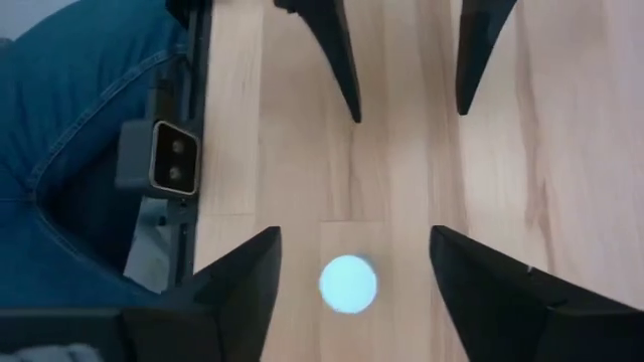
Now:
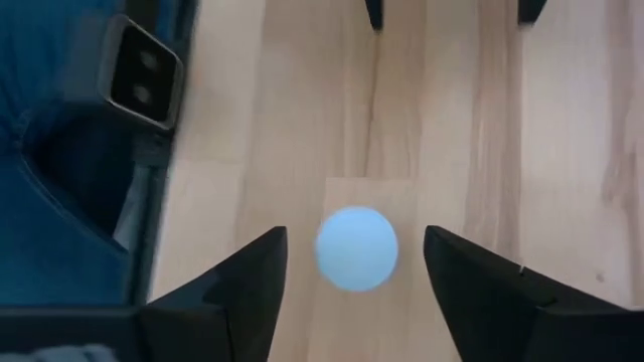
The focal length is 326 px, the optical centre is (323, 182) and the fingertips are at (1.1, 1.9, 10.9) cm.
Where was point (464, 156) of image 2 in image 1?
[424, 199]
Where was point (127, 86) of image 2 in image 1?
[165, 171]
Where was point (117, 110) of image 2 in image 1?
[157, 190]
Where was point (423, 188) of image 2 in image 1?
[395, 225]
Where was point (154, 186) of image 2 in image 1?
[185, 239]
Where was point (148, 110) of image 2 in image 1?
[180, 185]
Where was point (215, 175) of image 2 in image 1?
[234, 226]
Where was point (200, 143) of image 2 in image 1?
[218, 201]
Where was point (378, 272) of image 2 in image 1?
[365, 298]
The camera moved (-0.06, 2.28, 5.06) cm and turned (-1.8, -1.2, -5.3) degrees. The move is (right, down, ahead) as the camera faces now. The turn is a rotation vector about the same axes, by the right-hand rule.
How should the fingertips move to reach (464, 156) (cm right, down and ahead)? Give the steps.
Same point in image 1: (424, 199)
Lens distortion: small
With the camera's turn undone = (424, 199) rotated by (1.8, 1.2, 5.3) degrees = (430, 198)
Parallax in y = 198 - 156 = 42 px
Pixels from centre = 198 - 182 = 16 px
Depth = (focal length * move down - pixels from centre * move ahead) / parallax = (326 * 2.28 - 16 * 5.06) / 42 = (743.28 - 80.96) / 42 = 662.32 / 42 = 15.8 cm
Right of the camera = (x - centre x) * depth / focal length = (464 - 323) * 15.8 / 326 = 6.8 cm
Down from the camera = (y - centre y) * depth / focal length = (156 - 182) * 15.8 / 326 = -1.3 cm
Offset = (right, down, depth) - fingertips = (6.8, -1.3, 15.8) - (1.1, 1.9, 10.9) = (5.7, -3.2, 4.9) cm
Is that point where the fingertips would close? no
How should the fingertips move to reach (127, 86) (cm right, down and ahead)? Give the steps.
Same point in image 1: (165, 171)
Lens distortion: small
With the camera's turn undone = (165, 171) rotated by (1.8, 1.2, 5.3) degrees = (175, 147)
Parallax in y = 147 - 86 = 61 px
Pixels from centre = 147 - 182 = -35 px
Depth = (focal length * move down - pixels from centre * move ahead) / parallax = (326 * 2.28 - (-35) * 5.06) / 61 = (743.28 - (-177.1)) / 61 = 920.38 / 61 = 15.1 cm
Right of the camera = (x - centre x) * depth / focal length = (127 - 323) * 15.1 / 326 = -9.1 cm
Down from the camera = (y - centre y) * depth / focal length = (86 - 182) * 15.1 / 326 = -4.4 cm
Offset = (right, down, depth) - fingertips = (-9.1, -4.4, 15.1) - (1.1, 1.9, 10.9) = (-10.2, -6.3, 4.2) cm
Is that point where the fingertips would close? no
